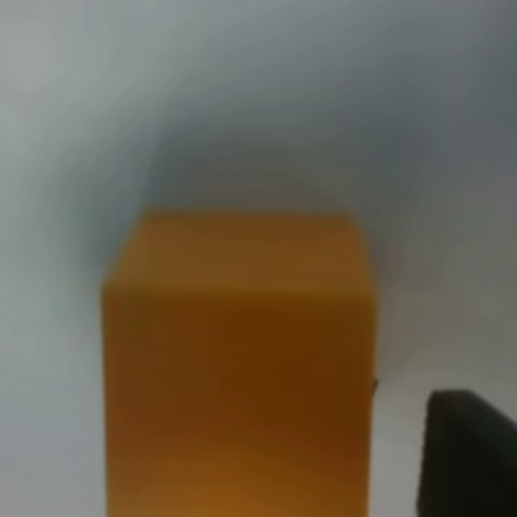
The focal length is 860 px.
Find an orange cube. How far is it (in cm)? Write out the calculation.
Location: (238, 365)
Endpoints: (105, 373), (374, 380)
Span in pixels = √((374 - 105)² + (380 - 373)²) = 269 px
Actual span ≈ 3.7 cm
Depth = focal length · actual span / span in pixels = 860 · 3.7 / 269 = 11.8 cm
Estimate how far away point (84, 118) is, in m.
0.16
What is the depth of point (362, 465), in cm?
11.9
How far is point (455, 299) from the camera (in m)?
0.15
